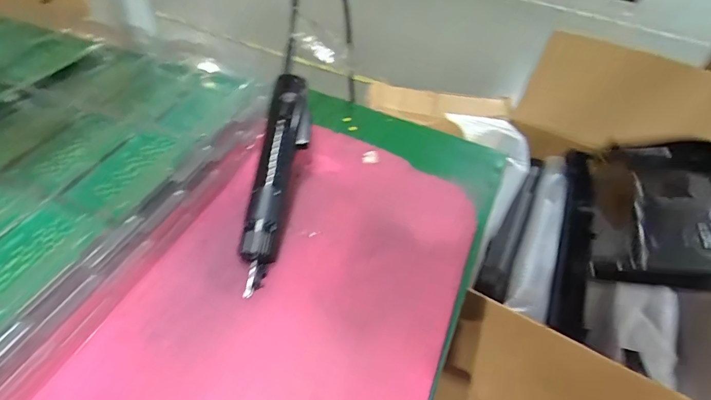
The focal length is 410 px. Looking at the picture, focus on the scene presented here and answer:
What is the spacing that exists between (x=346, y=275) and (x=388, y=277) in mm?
38

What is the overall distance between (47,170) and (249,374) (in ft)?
0.865

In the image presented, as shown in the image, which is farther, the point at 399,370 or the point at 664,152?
the point at 664,152

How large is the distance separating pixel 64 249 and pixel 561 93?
1.016 metres

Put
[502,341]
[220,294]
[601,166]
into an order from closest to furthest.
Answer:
[220,294] → [502,341] → [601,166]

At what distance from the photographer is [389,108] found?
4.714 feet

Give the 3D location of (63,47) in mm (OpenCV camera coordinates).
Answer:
(-348, -182, 484)

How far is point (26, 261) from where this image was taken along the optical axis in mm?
299

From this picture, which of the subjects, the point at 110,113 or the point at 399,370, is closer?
the point at 399,370

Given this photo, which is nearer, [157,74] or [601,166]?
[157,74]

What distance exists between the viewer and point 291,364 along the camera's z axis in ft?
0.979

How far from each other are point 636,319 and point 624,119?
54.6cm

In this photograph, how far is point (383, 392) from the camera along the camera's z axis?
11.59 inches

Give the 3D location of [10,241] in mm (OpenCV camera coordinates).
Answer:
(-262, 32, 308)

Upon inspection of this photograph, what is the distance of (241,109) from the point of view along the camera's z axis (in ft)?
1.421

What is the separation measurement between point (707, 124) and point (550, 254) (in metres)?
0.571

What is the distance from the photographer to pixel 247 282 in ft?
1.127

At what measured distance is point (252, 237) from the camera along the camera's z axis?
1.135ft

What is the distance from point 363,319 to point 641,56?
0.969 m

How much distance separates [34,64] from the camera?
1.501 ft

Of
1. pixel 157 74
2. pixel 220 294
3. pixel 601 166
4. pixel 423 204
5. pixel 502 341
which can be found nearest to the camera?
pixel 220 294

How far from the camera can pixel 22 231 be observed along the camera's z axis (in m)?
0.316

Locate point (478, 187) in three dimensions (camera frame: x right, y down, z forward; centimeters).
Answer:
(14.2, -1.4, 46.9)
